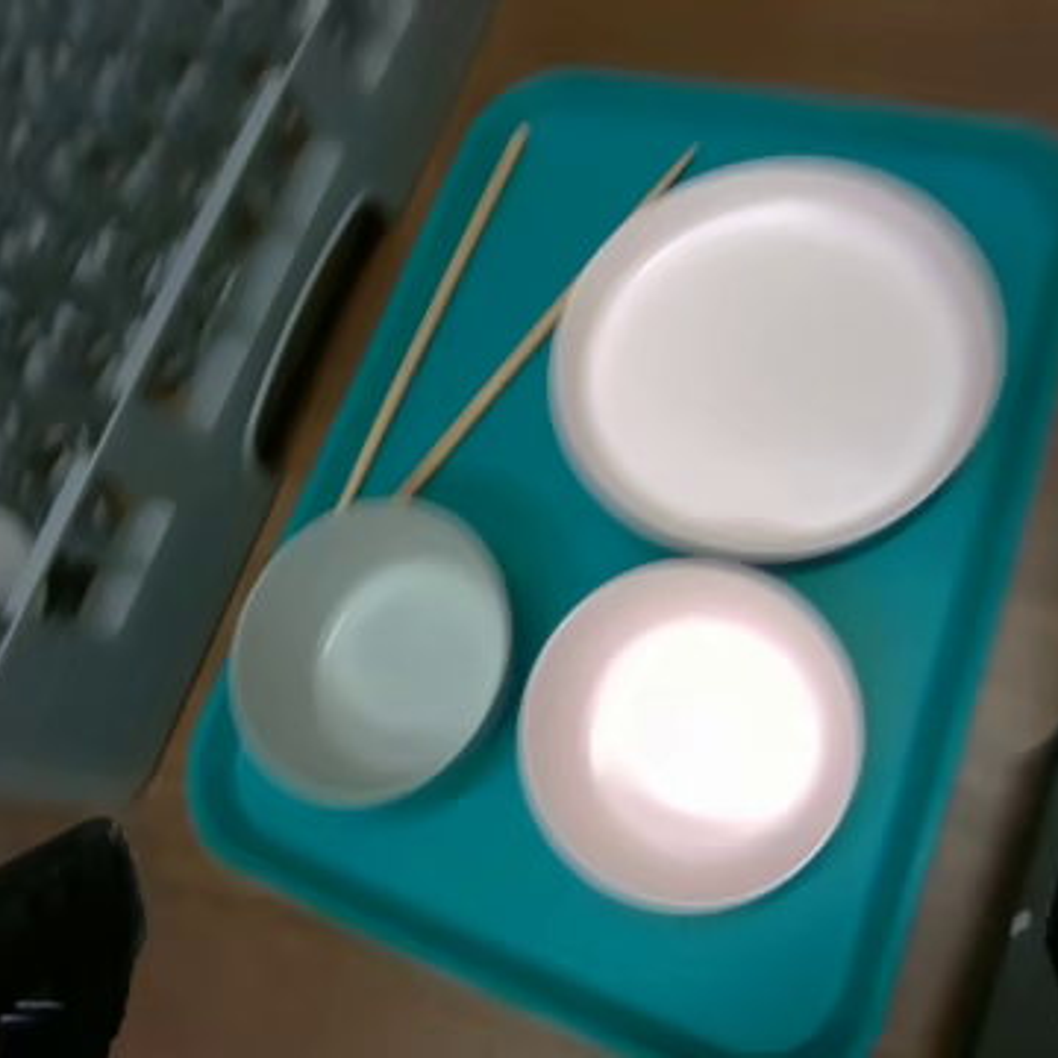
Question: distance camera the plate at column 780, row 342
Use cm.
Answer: 42.1 cm

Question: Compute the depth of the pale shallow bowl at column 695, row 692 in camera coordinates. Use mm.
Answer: 369 mm

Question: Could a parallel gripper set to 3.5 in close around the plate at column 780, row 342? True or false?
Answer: False

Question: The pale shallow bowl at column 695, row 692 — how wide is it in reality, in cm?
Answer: 12.9 cm

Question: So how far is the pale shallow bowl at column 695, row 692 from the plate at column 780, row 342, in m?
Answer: 0.160 m

